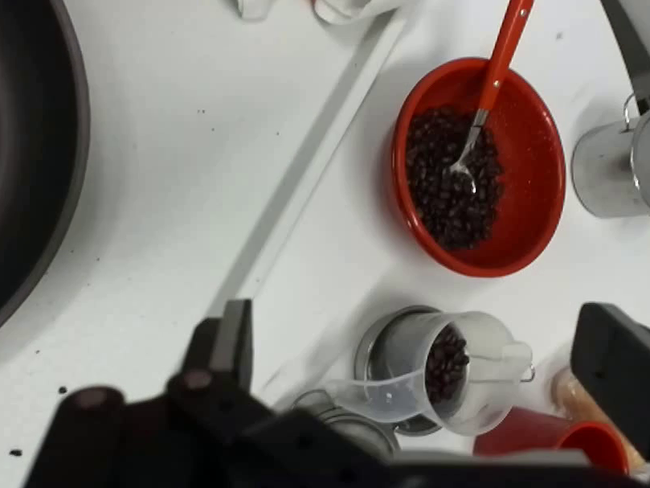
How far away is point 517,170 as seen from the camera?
487 millimetres

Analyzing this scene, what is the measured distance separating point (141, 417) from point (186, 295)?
0.278 meters

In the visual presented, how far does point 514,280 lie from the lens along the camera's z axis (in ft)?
1.688

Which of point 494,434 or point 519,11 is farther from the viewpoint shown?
point 494,434

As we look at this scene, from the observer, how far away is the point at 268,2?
15.83 inches

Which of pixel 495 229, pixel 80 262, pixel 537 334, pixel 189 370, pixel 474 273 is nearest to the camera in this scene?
pixel 189 370

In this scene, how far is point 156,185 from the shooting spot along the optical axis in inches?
14.87

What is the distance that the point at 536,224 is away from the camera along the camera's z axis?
1.525 feet

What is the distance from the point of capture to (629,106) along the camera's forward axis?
23.25 inches

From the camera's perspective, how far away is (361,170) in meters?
0.451

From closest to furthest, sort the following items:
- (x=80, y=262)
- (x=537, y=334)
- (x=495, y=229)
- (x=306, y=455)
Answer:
(x=306, y=455)
(x=80, y=262)
(x=495, y=229)
(x=537, y=334)

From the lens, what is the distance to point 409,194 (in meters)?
0.440

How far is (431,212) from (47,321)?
0.274 metres

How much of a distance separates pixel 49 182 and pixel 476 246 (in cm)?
30.8

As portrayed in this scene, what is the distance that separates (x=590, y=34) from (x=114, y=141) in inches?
17.78

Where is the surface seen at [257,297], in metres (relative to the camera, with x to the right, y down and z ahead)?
(-0.047, 0.037, 0.407)

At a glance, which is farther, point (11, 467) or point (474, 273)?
point (474, 273)

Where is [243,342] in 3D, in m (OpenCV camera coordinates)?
(-0.019, 0.022, 0.133)

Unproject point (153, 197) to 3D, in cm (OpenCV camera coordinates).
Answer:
(-11.1, -3.0, 37.7)

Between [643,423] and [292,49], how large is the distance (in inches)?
14.18

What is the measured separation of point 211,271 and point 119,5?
7.06 inches

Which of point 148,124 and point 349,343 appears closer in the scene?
point 148,124

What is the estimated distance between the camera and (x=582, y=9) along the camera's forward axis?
22.26 inches
